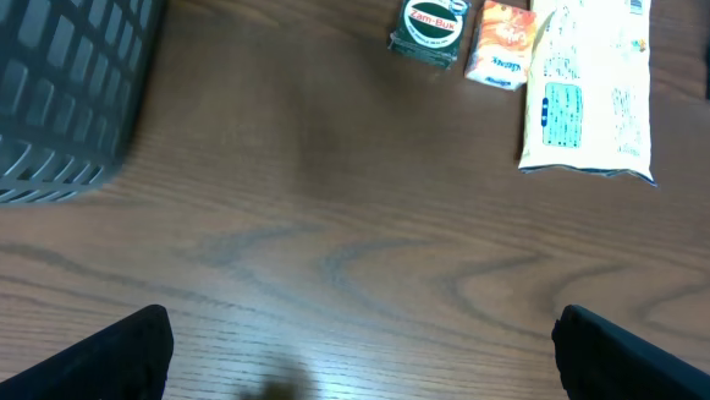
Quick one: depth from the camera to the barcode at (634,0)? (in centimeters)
37.7 centimeters.

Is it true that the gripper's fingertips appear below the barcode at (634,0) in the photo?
Yes.

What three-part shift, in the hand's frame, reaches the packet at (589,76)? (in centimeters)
Right: 21.2 centimeters, up: 0.6 centimeters and forward: 30.2 centimeters.

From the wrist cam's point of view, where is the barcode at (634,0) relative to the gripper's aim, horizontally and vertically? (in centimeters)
Right: 26.4 centimeters and up: 6.9 centimeters.

